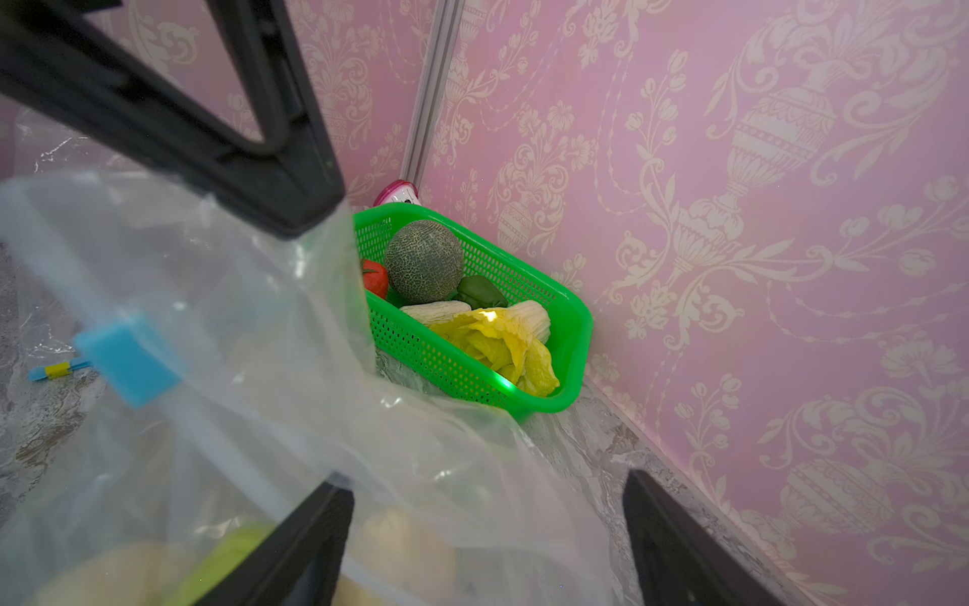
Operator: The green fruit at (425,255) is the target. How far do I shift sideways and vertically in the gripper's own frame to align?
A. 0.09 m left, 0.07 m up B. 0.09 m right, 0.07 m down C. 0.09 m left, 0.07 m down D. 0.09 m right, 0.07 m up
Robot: C. 0.09 m left, 0.07 m down
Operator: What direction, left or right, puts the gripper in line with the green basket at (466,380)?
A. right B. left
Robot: B. left
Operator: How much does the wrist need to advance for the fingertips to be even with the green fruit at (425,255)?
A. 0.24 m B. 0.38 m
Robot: B. 0.38 m
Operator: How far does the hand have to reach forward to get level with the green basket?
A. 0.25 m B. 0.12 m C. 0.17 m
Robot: A. 0.25 m
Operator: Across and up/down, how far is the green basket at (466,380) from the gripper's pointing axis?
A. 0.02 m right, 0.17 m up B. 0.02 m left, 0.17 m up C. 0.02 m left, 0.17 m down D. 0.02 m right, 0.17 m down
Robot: C. 0.02 m left, 0.17 m down
